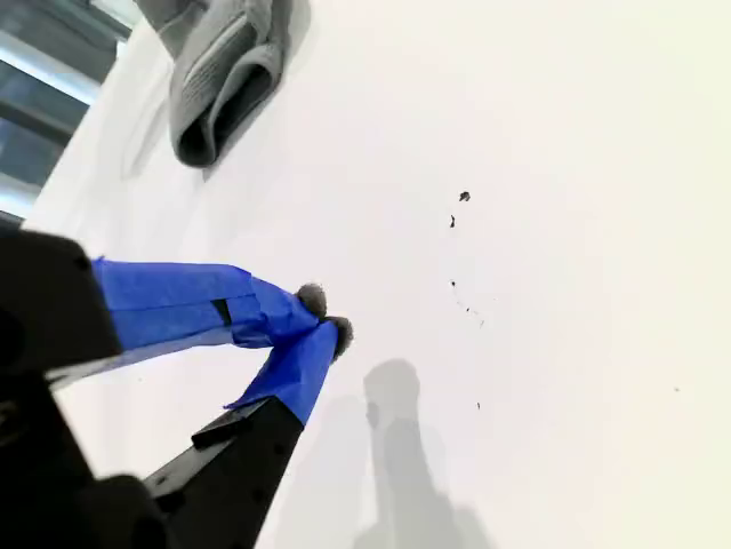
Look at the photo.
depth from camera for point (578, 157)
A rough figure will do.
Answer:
13 cm.
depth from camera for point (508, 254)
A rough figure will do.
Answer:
13 cm.
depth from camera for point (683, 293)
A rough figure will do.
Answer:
10 cm.
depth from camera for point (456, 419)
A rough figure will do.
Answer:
13 cm.
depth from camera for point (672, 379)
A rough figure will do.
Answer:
10 cm.
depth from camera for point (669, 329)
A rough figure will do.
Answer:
10 cm.
